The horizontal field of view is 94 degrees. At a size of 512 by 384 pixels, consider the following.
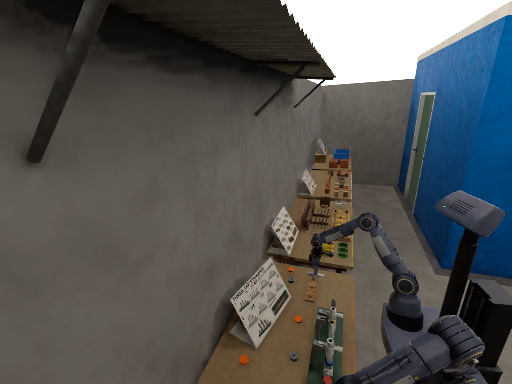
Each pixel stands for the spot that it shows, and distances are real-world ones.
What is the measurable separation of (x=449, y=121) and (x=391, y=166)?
2.63 meters

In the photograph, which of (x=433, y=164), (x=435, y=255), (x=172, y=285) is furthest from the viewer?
(x=433, y=164)

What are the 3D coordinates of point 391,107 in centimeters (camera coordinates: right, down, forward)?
(289.9, -180.8, 514.8)

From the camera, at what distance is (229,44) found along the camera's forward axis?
3.402ft

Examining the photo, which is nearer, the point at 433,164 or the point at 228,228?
the point at 228,228

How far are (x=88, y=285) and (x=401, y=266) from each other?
1.28 metres

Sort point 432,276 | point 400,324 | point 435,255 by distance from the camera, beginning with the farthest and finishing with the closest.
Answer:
point 435,255, point 432,276, point 400,324

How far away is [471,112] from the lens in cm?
249.9

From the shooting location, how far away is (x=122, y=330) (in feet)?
2.43

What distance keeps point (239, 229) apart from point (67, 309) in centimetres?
102.4

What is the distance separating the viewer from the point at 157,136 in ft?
2.69

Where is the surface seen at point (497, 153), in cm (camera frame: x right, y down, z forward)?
(238.7, -38.0, 237.8)

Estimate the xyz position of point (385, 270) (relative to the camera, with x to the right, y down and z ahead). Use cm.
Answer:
(159.7, 96.8, 296.7)

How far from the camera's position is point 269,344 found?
1.30 meters

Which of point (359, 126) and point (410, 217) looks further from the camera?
point (359, 126)

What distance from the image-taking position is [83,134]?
58.9cm

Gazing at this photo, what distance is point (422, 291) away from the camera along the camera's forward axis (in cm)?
262.1

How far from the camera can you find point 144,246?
799 millimetres

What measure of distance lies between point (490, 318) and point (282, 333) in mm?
920

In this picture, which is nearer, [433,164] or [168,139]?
[168,139]

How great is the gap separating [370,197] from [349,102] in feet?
7.10

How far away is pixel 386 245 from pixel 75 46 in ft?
4.42

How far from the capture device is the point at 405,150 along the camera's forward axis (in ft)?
16.91
